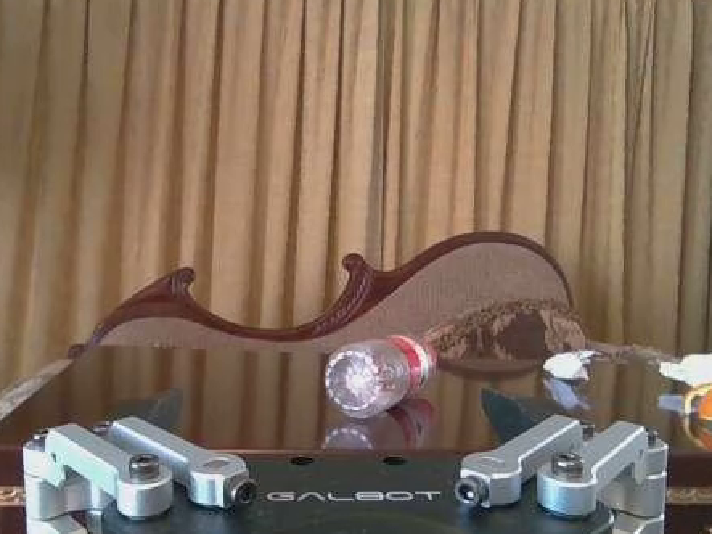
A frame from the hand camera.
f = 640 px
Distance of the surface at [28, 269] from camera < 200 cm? No
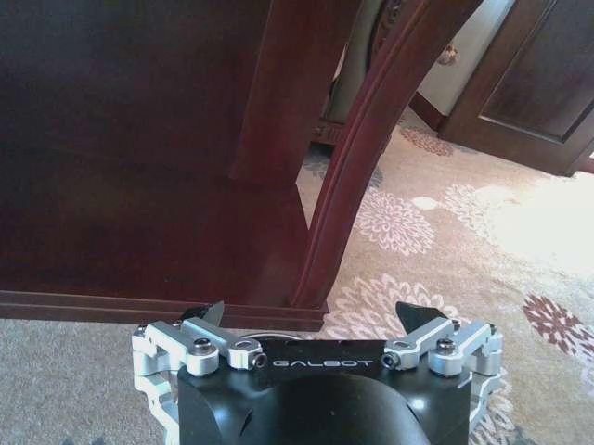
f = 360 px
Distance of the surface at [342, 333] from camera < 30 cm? No
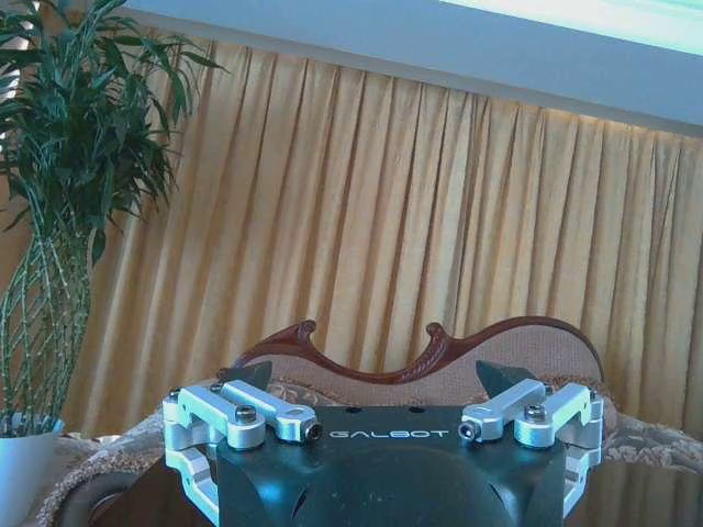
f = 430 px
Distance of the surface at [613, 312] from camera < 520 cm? Yes
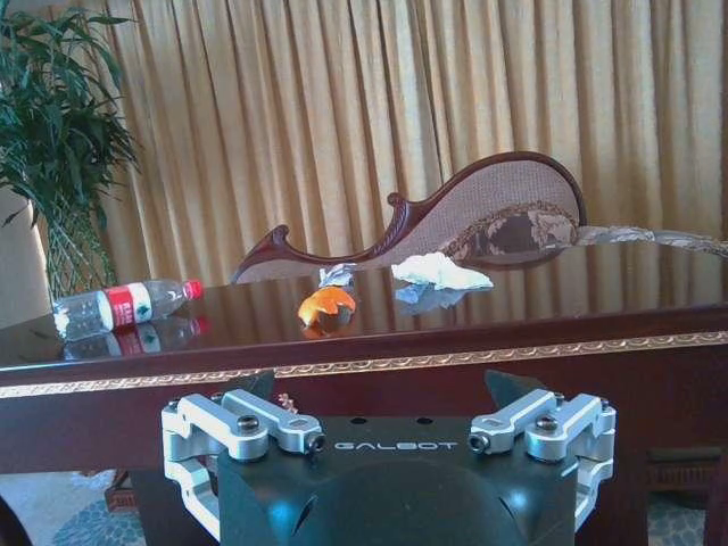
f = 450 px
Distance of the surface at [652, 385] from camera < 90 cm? Yes
